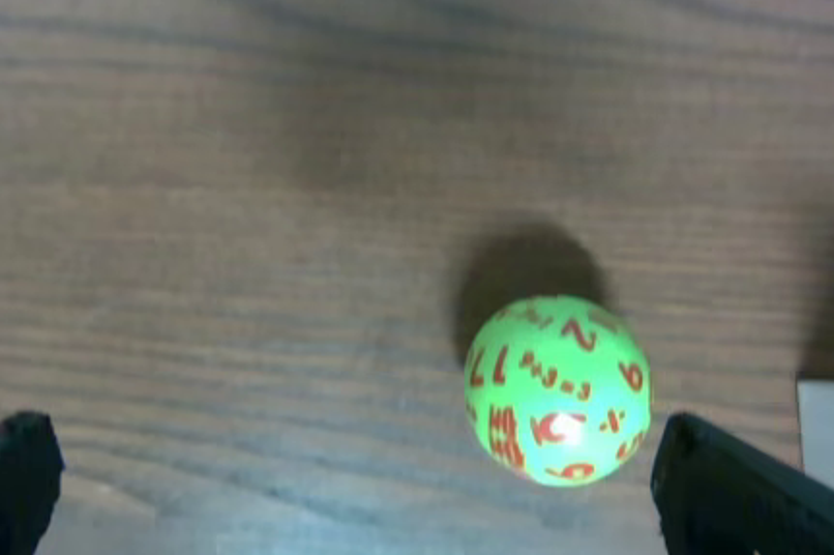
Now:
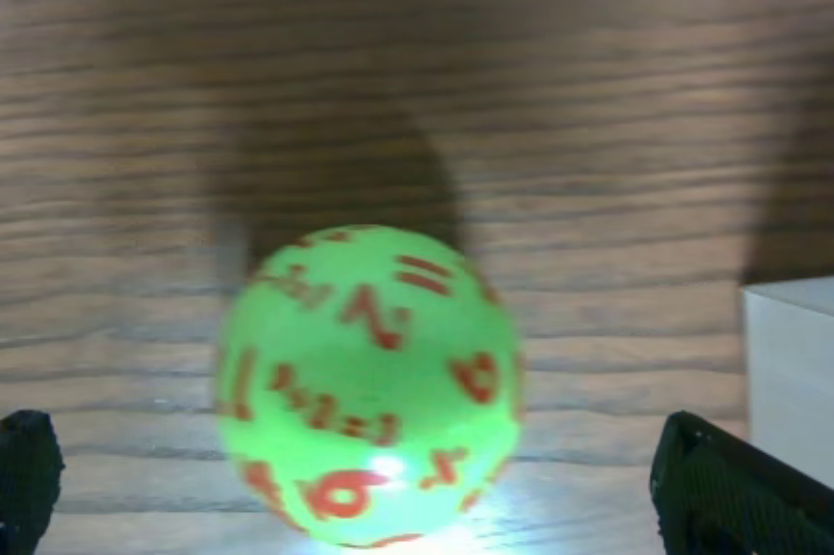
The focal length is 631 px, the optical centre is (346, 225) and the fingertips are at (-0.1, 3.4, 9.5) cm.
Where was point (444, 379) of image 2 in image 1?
[614, 372]
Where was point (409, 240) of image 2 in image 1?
[591, 304]
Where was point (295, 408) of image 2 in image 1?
[533, 376]
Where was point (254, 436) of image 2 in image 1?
[505, 393]
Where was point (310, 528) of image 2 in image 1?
[529, 455]
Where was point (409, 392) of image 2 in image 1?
[596, 374]
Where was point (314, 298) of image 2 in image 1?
[544, 323]
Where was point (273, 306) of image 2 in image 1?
[518, 326]
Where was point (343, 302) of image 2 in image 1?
[561, 325]
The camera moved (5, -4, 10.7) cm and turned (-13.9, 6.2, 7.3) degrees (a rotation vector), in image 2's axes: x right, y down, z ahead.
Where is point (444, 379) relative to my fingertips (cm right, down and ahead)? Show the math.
Same point in image 1: (614, 372)
Lens distortion: small
Corrected for the turn = (614, 372) rotated by (13.9, -6.2, -7.3) degrees = (538, 185)
Shift in y = 185 - 379 = -194 px
Pixels from centre = 185 - 225 = -40 px
Depth = (focal length * move down - pixels from centre * move ahead) / shift = (631 * (-4) - (-40) * 10.7) / (-194) = (-2524 - (-428)) / (-194) = -2096 / (-194) = 10.8 cm
Right of the camera = (x - centre x) * depth / focal length = (444 - 346) * 10.8 / 631 = 1.7 cm
Down from the camera = (y - centre y) * depth / focal length = (379 - 225) * 10.8 / 631 = 2.6 cm
From the fingertips = (right, down, depth) - fingertips = (1.7, 2.6, 10.8) - (-0.1, 3.4, 9.5) = (1.8, -0.8, 1.3) cm
Is that point where the fingertips would close? maybe
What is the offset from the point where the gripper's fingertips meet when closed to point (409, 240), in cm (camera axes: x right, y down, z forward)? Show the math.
Same point in image 1: (591, 304)
Lens distortion: small
Corrected for the turn = (591, 304) rotated by (13.9, -6.2, -7.3) degrees = (514, 124)
Shift in y = 124 - 240 = -116 px
Pixels from centre = 124 - 225 = -101 px
Depth = (focal length * move down - pixels from centre * move ahead) / shift = (631 * (-4) - (-101) * 10.7) / (-116) = (-2524 - (-1080.7)) / (-116) = -1443.3 / (-116) = 12.4 cm
Right of the camera = (x - centre x) * depth / focal length = (409 - 346) * 12.4 / 631 = 1.2 cm
Down from the camera = (y - centre y) * depth / focal length = (240 - 225) * 12.4 / 631 = 0.3 cm
From the fingertips = (right, down, depth) - fingertips = (1.2, 0.3, 12.4) - (-0.1, 3.4, 9.5) = (1.3, -3.1, 2.9) cm
Is that point where the fingertips would close? no
